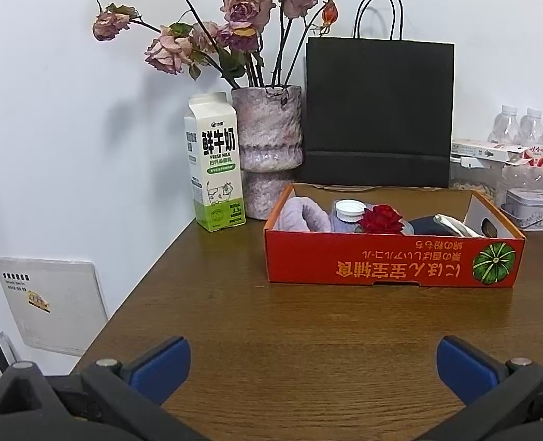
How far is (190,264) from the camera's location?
0.55 m

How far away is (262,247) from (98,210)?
512 mm

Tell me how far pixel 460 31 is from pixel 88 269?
103.1 centimetres

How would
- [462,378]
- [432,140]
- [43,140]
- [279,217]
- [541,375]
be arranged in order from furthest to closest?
[43,140], [432,140], [279,217], [462,378], [541,375]

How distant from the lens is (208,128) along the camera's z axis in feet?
2.01

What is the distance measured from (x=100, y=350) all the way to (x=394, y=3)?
74.5 centimetres

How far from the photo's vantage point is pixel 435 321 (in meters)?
0.38

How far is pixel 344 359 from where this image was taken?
0.34m

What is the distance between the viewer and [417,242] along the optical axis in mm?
428

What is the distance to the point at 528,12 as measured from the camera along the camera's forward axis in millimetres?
585

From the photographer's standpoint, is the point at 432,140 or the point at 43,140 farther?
the point at 43,140

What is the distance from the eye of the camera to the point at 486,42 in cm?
62.9

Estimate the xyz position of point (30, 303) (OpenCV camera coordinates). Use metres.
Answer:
(-0.757, 0.242, 1.015)

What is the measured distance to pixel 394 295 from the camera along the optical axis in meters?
0.44

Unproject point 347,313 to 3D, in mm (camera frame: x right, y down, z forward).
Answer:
(83, 102, 412)

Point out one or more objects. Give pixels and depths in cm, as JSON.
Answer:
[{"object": "lilac fluffy cloth", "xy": [303, 215], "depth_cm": 50.8}, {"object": "white-capped jar", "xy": [348, 212], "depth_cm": 50.2}, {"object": "black paper bag", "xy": [379, 111], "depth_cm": 61.6}, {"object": "tin", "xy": [534, 209], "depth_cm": 59.1}, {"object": "red cardboard box", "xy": [394, 261], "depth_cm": 44.3}, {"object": "milk carton", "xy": [214, 163], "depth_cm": 63.5}]

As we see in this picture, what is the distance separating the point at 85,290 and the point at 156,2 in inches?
29.09

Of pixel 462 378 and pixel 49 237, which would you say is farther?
pixel 49 237
